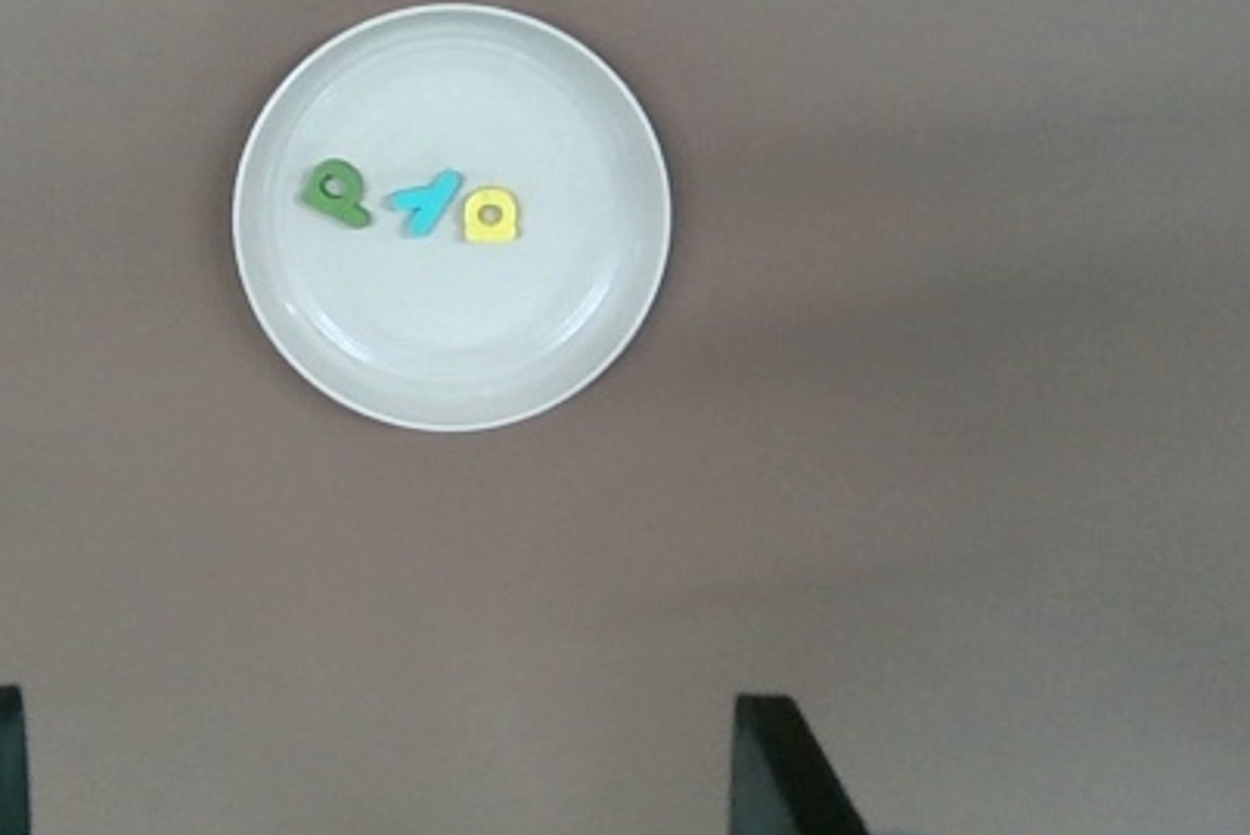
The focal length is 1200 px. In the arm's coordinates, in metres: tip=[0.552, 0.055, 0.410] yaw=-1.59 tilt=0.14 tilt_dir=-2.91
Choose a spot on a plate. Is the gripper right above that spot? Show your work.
Plate: at (451, 187)
Where the gripper would land: (406, 198)
Gap right in the picture ≈ 0.021 m
Gap up in the picture ≈ 0.004 m
Picture right, in the arm's axes = (cos(yaw), sin(yaw)) = (cos(-1.59), sin(-1.59)) = (-0.019, -1.000)
Picture up, in the arm's axes = (-sin(yaw), cos(yaw)) = (1.000, -0.019)
Move = gap right * picture right + gap up * picture up = 0.021 * (-0.019, -1.000) + 0.004 * (1.000, -0.019) = (0.004, -0.021) m
New position = tip + move = (0.552, 0.055) + (0.004, -0.021) = (0.556, 0.034) m
Length of the move = sqrt(0.004^2 + (-0.021)^2) = 0.021 m
Lined up (within 0.02 m)? 0.021 >= 0.02, so no
